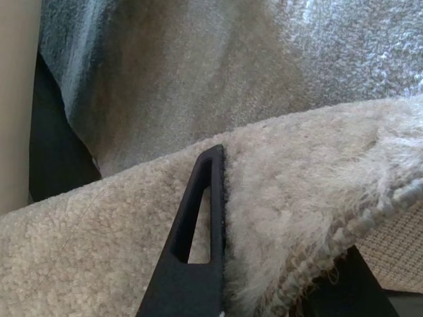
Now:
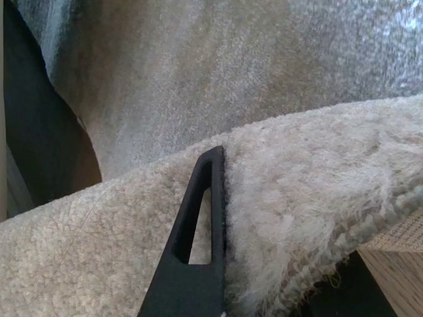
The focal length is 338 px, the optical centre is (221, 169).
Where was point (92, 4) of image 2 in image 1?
[112, 55]
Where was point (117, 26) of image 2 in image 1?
[135, 76]
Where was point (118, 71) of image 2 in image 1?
[135, 118]
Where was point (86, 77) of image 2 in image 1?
[104, 121]
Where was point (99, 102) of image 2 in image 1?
[115, 145]
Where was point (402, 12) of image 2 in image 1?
[409, 88]
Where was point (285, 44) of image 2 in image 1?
[297, 107]
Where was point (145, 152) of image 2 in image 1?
hidden
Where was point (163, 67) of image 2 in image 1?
[179, 119]
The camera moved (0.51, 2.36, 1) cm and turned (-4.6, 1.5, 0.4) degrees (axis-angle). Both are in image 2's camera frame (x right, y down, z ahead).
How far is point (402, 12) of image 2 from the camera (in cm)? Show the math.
In image 1: (409, 88)
Lens distortion: small
Without the rotation = (409, 88) rotated by (4.6, -1.5, -0.4) degrees = (401, 59)
Parallax in y = 59 - 12 = 47 px
Pixels from centre = 59 - 169 = -110 px
Depth = (focal length × move down - pixels from centre × move ahead) / parallax = (338 × 2.36 - (-110) × 1) / 47 = (797.68 - (-110)) / 47 = 907.68 / 47 = 19.3 cm
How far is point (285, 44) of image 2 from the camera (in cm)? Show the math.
In image 1: (297, 107)
Lens distortion: small
Without the rotation = (297, 107) rotated by (4.6, -1.5, -0.4) degrees = (289, 78)
Parallax in y = 78 - 44 = 34 px
Pixels from centre = 78 - 169 = -91 px
Depth = (focal length × move down - pixels from centre × move ahead) / parallax = (338 × 2.36 - (-91) × 1) / 34 = (797.68 - (-91)) / 34 = 888.68 / 34 = 26.1 cm
